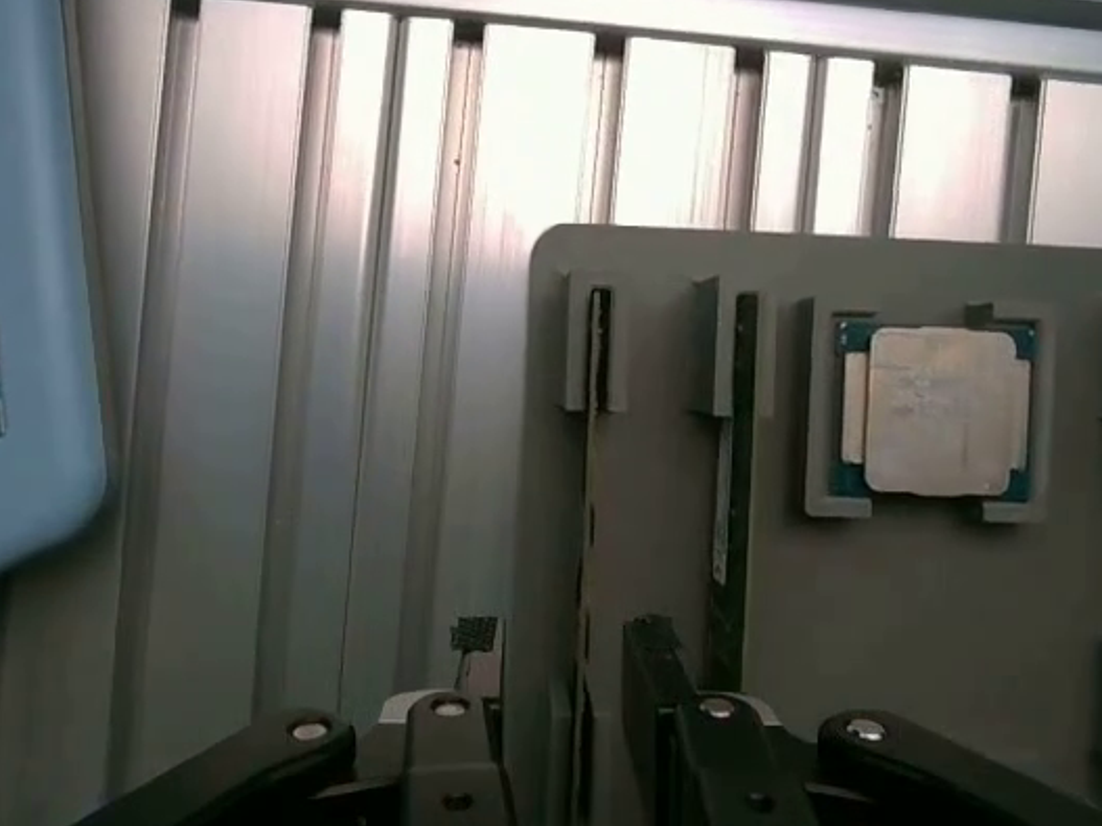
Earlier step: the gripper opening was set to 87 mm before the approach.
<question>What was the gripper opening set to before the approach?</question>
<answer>87 mm</answer>
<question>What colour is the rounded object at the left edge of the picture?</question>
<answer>It is light blue.</answer>
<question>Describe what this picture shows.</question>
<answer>A black two-fingered gripper reaches over a grey holder with a computer processor and thin upright boards in its slots, on a ridged metal surface.</answer>
<question>Measure the width of the square silver processor at pixel [935, 410] from the image. A rough figure will do. Tell me briefly.</question>
<answer>Best guess: 39 mm.</answer>
